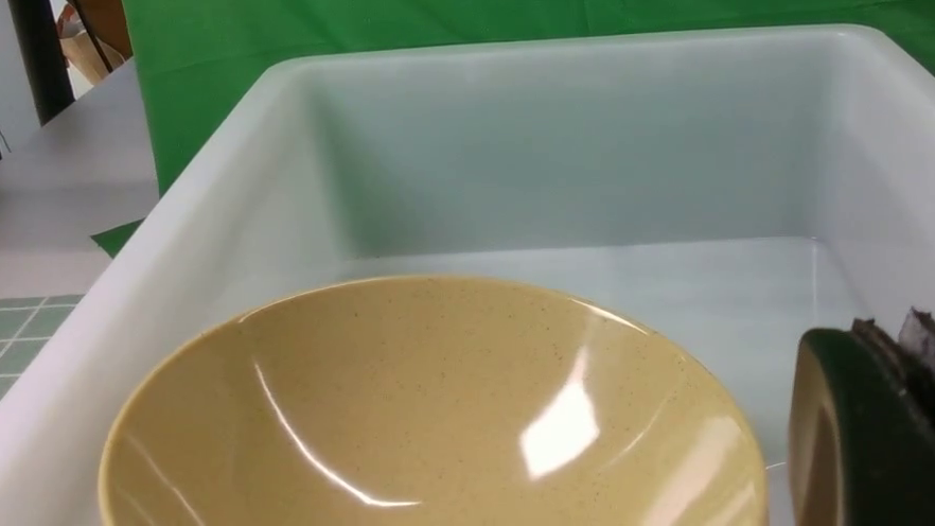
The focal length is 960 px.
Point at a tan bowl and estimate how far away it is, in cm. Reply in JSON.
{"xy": [404, 400], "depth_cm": 42.0}
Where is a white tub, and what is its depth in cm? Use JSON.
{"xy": [734, 179], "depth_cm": 65.6}
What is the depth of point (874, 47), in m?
0.588
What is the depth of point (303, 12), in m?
0.670
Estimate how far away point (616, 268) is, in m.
0.654
